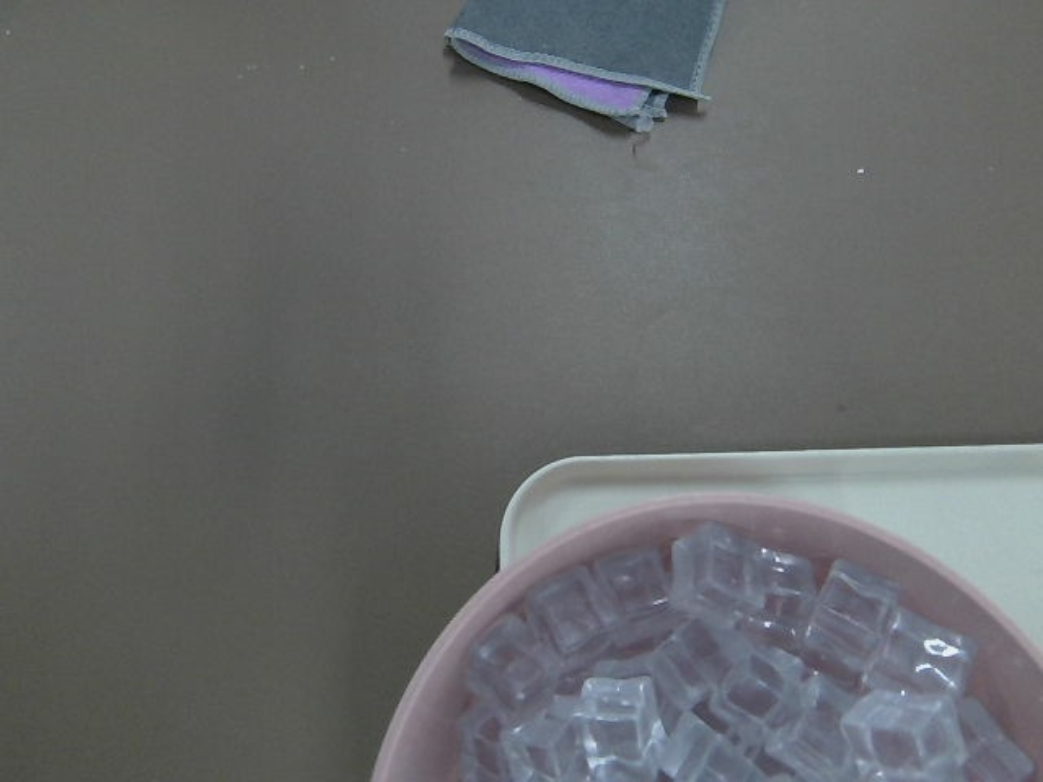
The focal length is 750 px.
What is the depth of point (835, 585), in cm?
23.0
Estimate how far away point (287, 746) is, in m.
0.30
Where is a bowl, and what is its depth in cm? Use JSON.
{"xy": [418, 750], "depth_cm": 21.7}
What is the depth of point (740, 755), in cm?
23.0
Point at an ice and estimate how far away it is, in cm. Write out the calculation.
Pixel: (856, 601)
Opposite edges: (826, 671), (871, 573)
Apparent size = √((871 − 826)² + (671 − 573)²) = 108 px
Actual size ≈ 3.5 cm
Depth = focal length × actual size / apparent size = 750 × 3.5 / 108 = 24.3 cm
